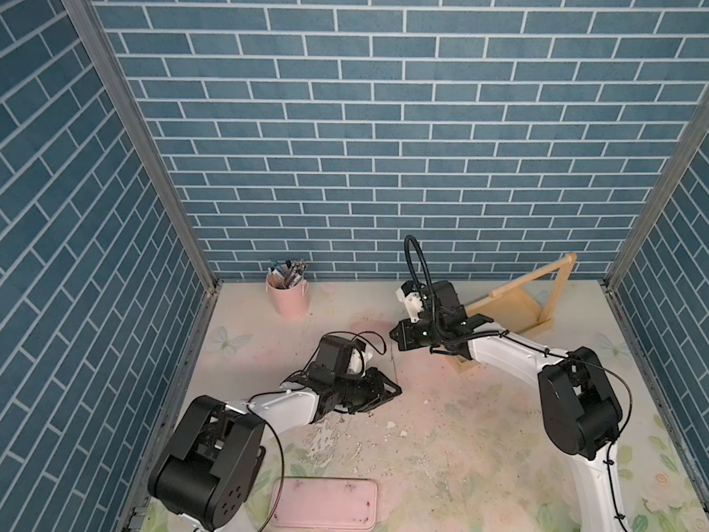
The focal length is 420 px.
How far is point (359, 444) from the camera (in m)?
0.92
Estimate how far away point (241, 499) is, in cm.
50.4
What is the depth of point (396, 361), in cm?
106.0
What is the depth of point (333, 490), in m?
0.83
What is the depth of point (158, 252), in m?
1.01
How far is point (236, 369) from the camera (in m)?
1.08
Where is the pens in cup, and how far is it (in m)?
(290, 273), 1.021 m
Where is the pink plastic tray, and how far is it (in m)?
(298, 503), 0.821 m
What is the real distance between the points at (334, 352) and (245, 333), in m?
0.47
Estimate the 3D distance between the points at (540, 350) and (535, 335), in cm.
48.7
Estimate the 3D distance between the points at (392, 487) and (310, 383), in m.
0.31
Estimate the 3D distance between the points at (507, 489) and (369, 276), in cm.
69.3
